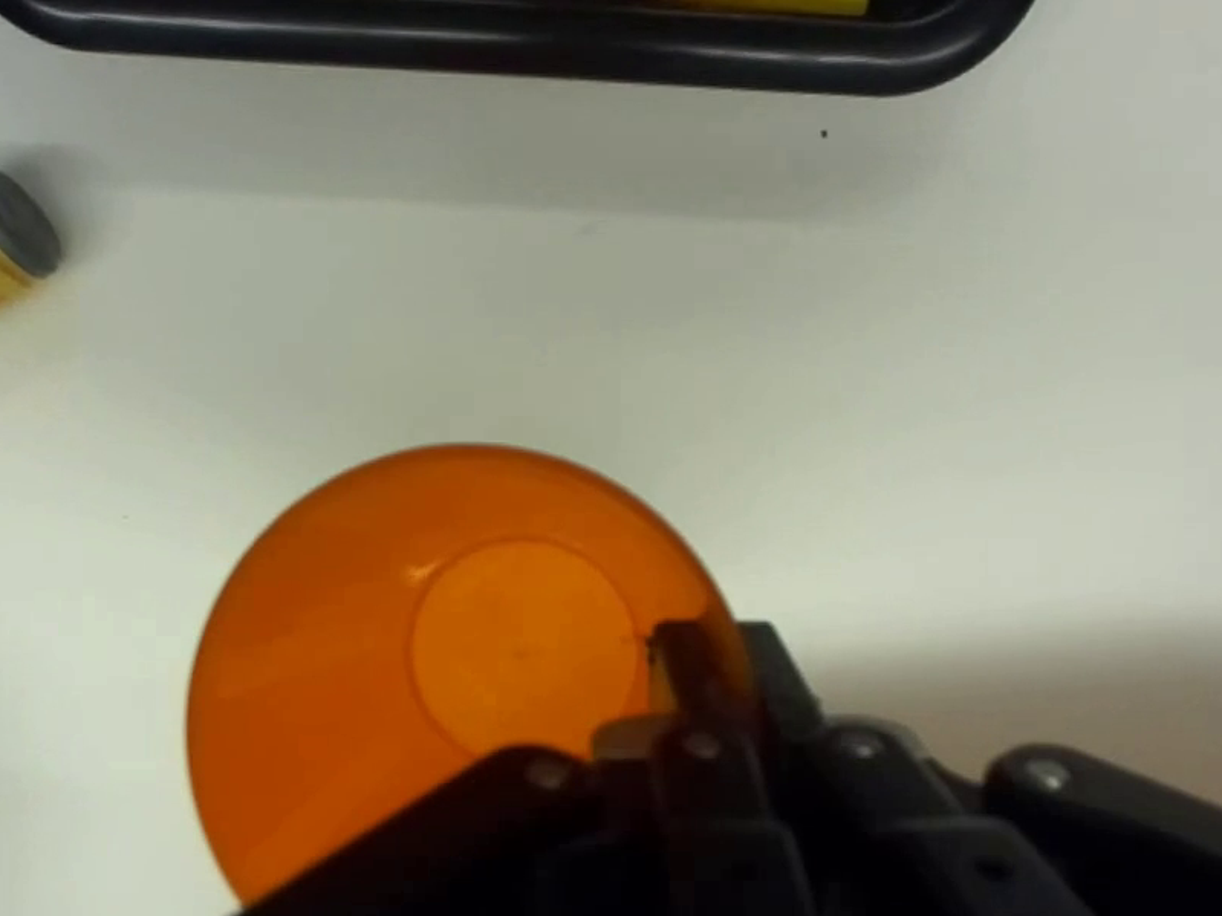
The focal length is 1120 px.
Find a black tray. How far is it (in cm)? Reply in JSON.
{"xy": [897, 51], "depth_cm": 23.7}
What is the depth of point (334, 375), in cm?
27.9
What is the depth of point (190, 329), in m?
0.277
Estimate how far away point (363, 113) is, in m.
0.267
